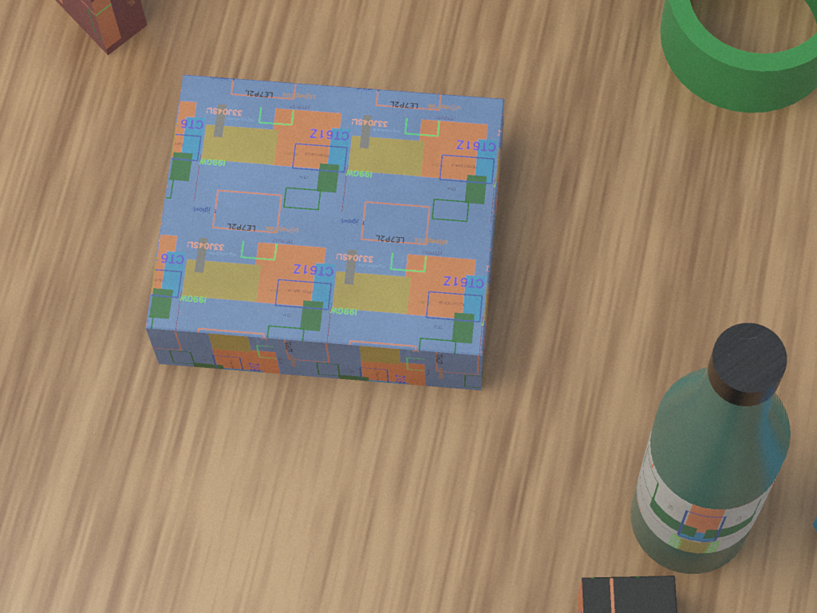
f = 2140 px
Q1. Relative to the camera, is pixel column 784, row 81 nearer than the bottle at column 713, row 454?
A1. no

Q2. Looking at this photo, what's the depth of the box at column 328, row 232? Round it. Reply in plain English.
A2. It's about 108 centimetres away.

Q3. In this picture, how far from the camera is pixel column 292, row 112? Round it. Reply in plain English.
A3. It's roughly 110 centimetres from the lens.

